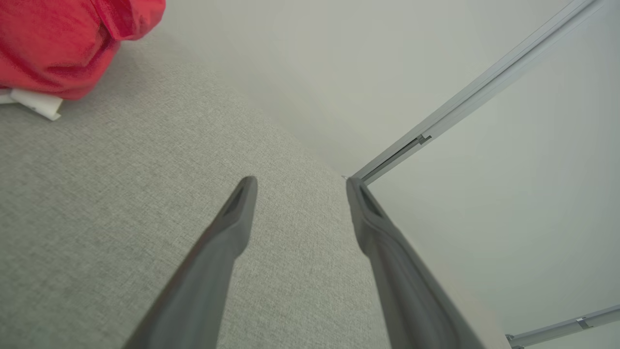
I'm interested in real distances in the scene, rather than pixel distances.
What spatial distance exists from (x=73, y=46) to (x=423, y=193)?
0.842 metres

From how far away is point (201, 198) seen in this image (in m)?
0.211

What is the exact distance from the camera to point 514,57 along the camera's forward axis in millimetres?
556

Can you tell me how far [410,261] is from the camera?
2.64 inches

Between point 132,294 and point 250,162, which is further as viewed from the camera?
point 250,162

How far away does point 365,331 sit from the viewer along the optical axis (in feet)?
0.780

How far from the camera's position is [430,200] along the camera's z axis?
0.787 meters

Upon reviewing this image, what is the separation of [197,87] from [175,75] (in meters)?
0.030

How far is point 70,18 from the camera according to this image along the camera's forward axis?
0.149m

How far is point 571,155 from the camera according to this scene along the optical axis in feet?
2.079

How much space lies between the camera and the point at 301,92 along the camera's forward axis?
0.677 meters

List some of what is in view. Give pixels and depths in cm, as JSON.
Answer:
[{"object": "garment", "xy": [58, 43], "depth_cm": 14.5}]

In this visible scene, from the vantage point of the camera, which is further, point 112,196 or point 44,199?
point 112,196

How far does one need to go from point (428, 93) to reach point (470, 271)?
0.717m

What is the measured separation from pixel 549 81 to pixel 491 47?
179 mm

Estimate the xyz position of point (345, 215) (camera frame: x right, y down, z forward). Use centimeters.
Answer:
(5.3, 7.1, 35.3)

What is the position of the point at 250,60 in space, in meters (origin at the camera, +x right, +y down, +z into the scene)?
(-0.163, -0.297, 0.658)

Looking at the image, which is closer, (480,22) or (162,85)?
(162,85)
